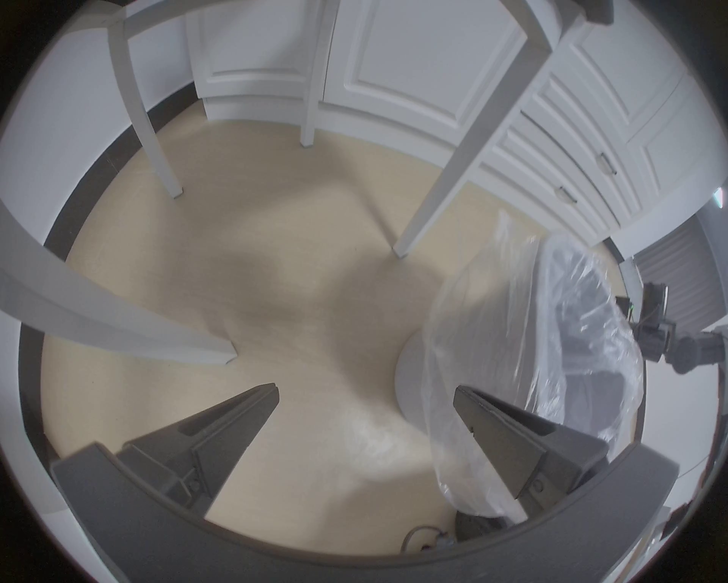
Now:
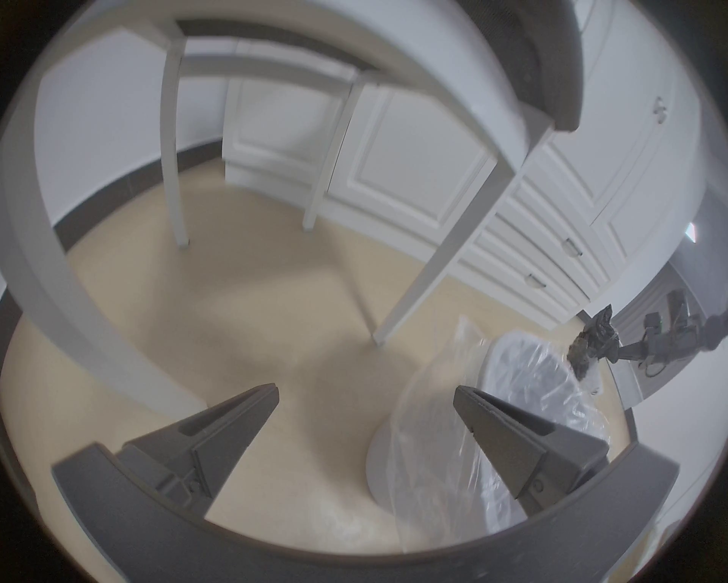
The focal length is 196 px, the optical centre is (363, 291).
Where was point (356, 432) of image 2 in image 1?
[384, 350]
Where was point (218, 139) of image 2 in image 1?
[190, 82]
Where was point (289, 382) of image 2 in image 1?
[310, 306]
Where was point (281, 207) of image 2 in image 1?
[273, 129]
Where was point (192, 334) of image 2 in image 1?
[205, 278]
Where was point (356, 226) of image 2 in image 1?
[362, 134]
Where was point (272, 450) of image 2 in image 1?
[302, 376]
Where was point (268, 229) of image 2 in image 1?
[264, 154]
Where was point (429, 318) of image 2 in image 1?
[452, 228]
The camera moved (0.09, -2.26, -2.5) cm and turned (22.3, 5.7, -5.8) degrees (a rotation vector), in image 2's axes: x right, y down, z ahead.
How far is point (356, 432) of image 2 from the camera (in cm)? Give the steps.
In image 1: (384, 350)
Lens distortion: too large to triangulate
Depth ≈ 26.5 cm
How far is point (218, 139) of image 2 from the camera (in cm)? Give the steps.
In image 1: (190, 82)
Lens distortion: too large to triangulate
Depth ≈ 58.5 cm
